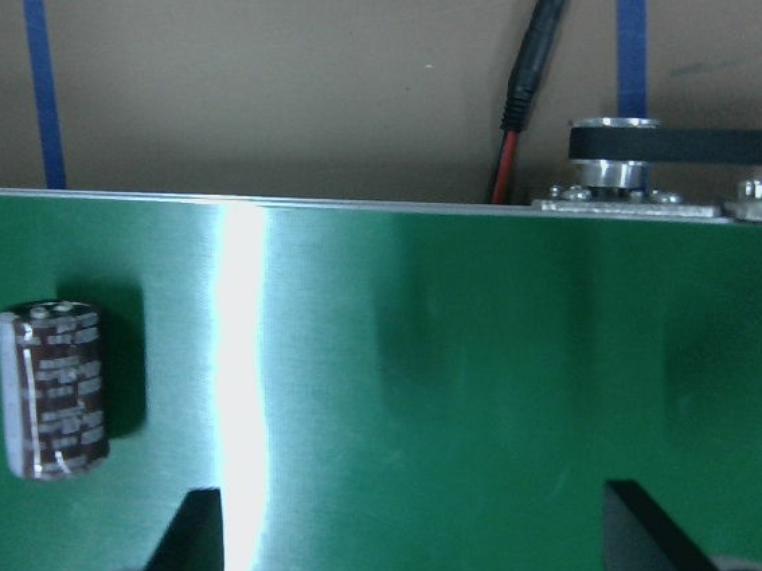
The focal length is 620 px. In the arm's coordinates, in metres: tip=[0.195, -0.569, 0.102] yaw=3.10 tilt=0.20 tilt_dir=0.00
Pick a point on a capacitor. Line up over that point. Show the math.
Capacitor: at (55, 435)
Spot straight below the gripper: (422, 447)
Gap right in the picture ≈ -0.112 m
Gap up in the picture ≈ 0.004 m
Picture right, in the arm's axes = (cos(yaw), sin(yaw)) = (cos(3.10), sin(3.10)) = (-0.999, 0.042)
Picture up, in the arm's axes = (-sin(yaw), cos(yaw)) = (-0.042, -0.999)
Move = gap right * picture right + gap up * picture up = -0.112 * (-0.999, 0.042) + 0.004 * (-0.042, -0.999) = (0.112, -0.009) m
Goal = tip + move = (0.195, -0.569) + (0.112, -0.009) = (0.307, -0.578) m
Distance to move = sqrt(0.112^2 + (-0.009)^2) = 0.112 m
Lined up already (within 0.02 m)? 0.112 >= 0.02, so no
